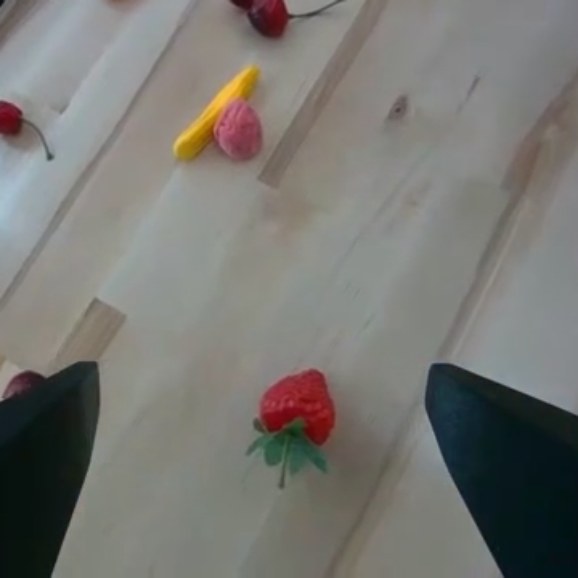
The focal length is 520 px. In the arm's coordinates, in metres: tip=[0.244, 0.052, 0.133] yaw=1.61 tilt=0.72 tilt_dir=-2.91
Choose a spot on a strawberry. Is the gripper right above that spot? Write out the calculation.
Strawberry: at (297, 408)
Spot straight below the gripper: (289, 434)
Error right in the image: about 0.003 m
Error up in the image: about 0.011 m
Image right, in the arm's axes = (cos(yaw), sin(yaw)) = (cos(1.61), sin(1.61)) = (-0.039, 0.999)
Image up, in the arm's axes = (-sin(yaw), cos(yaw)) = (-0.999, -0.039)
Move = error right * image right + error up * image up = 0.003 * (-0.039, 0.999) + 0.011 * (-0.999, -0.039) = (-0.011, 0.003) m
Goal = tip + move = (0.244, 0.052) + (-0.011, 0.003) = (0.233, 0.055) m
Distance to move = sqrt((-0.011)^2 + 0.003^2) = 0.011 m
Lined up (within 0.02 m)? 0.011 < 0.02, so yes
